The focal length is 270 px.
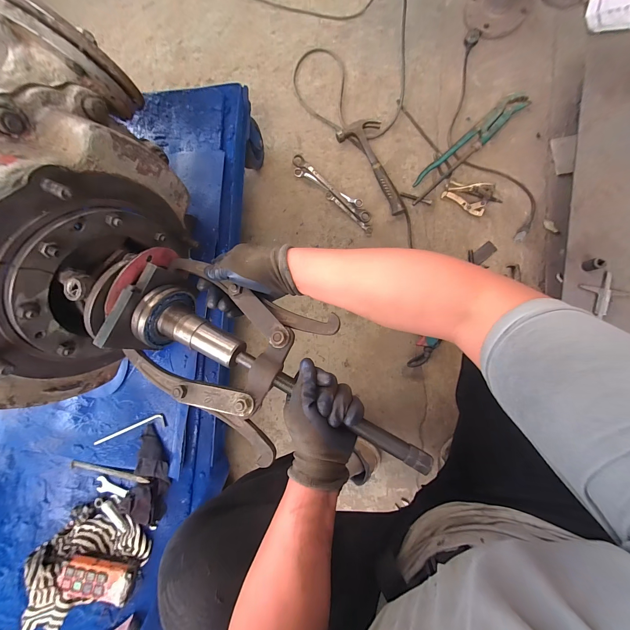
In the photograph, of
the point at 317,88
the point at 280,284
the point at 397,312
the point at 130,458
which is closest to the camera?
the point at 397,312

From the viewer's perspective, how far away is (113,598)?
1.945 feet

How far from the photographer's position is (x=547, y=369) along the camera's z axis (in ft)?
0.618

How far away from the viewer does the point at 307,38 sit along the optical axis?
2.942 ft

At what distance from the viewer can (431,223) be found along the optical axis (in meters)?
0.797

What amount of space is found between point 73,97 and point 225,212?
0.328m

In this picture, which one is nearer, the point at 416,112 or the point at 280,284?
the point at 280,284

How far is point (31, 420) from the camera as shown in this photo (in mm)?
696

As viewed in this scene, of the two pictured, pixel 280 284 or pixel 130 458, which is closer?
pixel 280 284

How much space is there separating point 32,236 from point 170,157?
0.497 meters

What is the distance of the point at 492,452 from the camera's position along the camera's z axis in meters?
0.396

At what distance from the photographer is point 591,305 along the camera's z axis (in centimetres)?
62.0

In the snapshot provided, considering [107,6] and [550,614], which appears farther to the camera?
[107,6]

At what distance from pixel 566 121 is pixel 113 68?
107.8cm

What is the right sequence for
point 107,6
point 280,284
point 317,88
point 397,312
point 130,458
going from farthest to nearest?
point 107,6 > point 317,88 > point 130,458 > point 280,284 > point 397,312

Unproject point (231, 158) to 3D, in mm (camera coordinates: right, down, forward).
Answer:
(-210, -395, 675)

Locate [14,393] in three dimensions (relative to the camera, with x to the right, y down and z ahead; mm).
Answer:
(-431, 113, 383)

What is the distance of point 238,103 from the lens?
0.684 metres

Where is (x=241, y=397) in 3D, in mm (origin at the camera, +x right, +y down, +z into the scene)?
(-100, 111, 361)

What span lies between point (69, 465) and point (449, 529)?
35.18 inches

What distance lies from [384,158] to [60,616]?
4.725ft

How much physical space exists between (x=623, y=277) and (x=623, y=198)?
18.5 centimetres

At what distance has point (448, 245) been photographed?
2.581 feet
